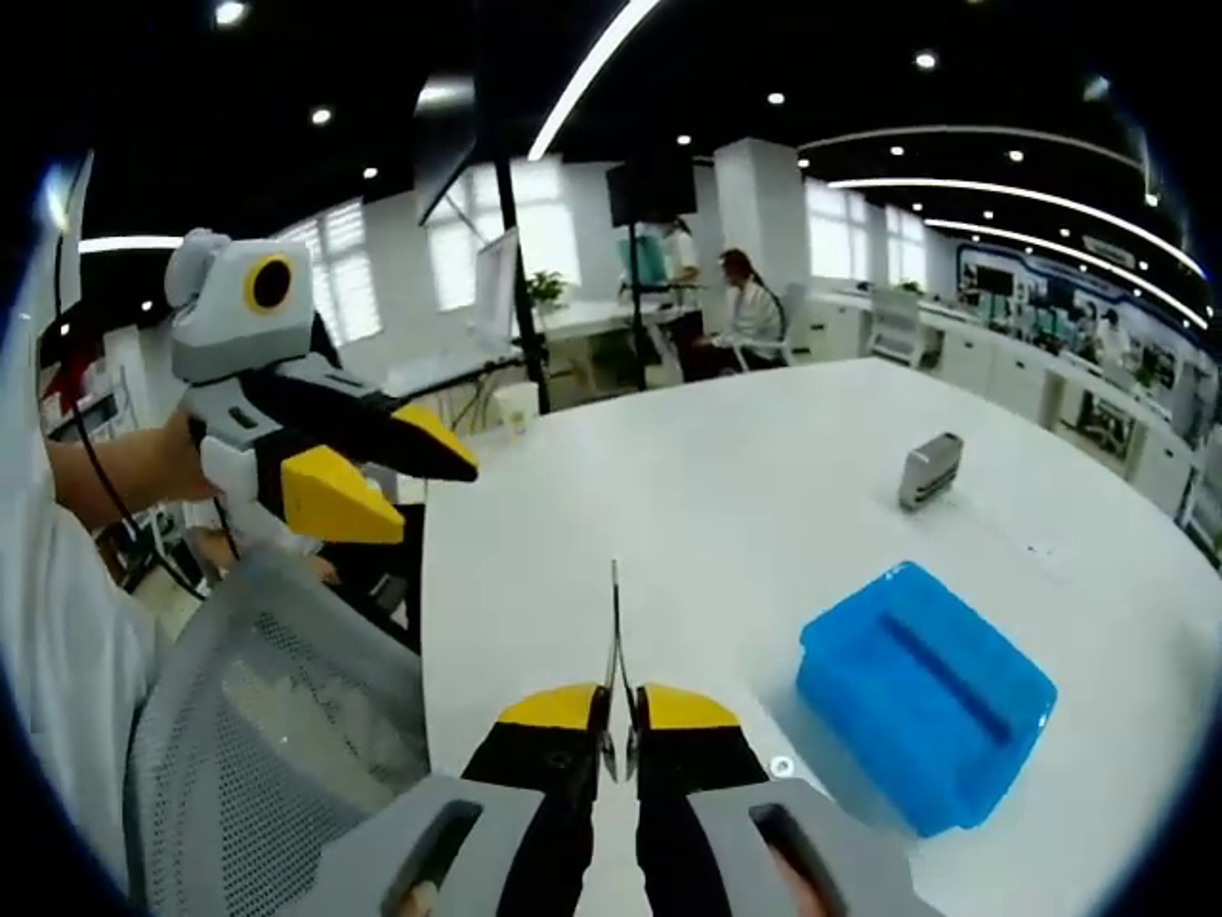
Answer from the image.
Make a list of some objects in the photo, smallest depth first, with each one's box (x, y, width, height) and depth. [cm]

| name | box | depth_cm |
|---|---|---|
| white paper cup | [493, 382, 45, 54] | 60.6 |
| black monitor | [607, 153, 90, 74] | 145.2 |
| white office chair | [867, 288, 59, 81] | 219.8 |
| white cabinet | [817, 302, 50, 57] | 262.9 |
| green potted plant | [527, 271, 40, 42] | 286.1 |

